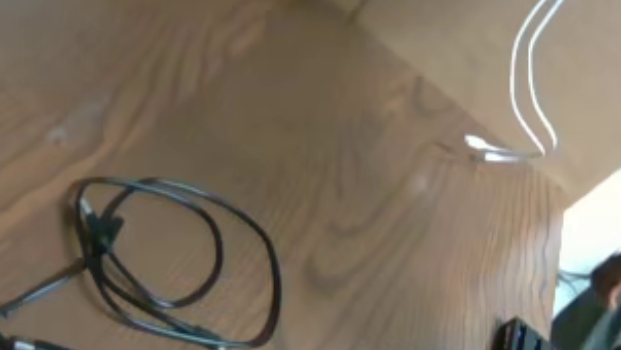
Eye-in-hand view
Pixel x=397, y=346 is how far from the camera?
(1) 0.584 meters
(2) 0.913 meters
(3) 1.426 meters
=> (1) 0.584 meters
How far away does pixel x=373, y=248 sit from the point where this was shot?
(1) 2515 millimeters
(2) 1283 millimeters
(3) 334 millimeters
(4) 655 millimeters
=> (4) 655 millimeters
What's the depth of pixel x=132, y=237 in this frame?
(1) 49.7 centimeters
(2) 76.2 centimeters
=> (1) 49.7 centimeters
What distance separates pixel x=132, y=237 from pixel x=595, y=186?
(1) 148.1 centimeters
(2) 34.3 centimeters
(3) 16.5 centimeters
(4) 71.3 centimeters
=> (4) 71.3 centimeters
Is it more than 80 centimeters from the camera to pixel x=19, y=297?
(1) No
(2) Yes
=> (1) No
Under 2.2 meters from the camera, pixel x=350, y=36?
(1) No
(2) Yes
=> (2) Yes
